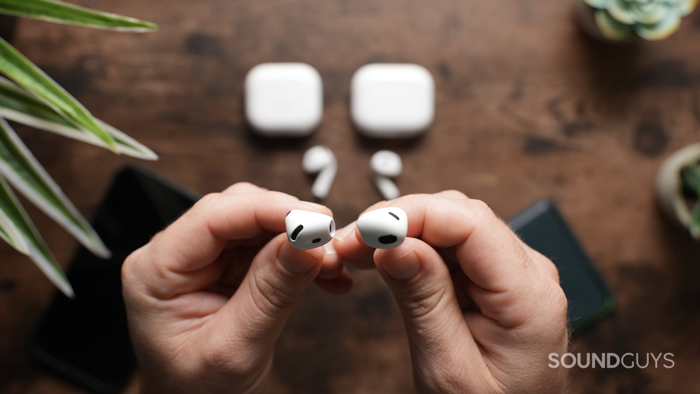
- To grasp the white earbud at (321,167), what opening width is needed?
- About 0.8 inches, judging by the image.
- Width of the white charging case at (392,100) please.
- Maybe 2.0 inches.
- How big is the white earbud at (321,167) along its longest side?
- My estimate is 1.3 inches.
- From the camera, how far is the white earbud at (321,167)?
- Roughly 13.5 inches from the viewpoint.
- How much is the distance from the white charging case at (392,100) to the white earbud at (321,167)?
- 2.4 inches
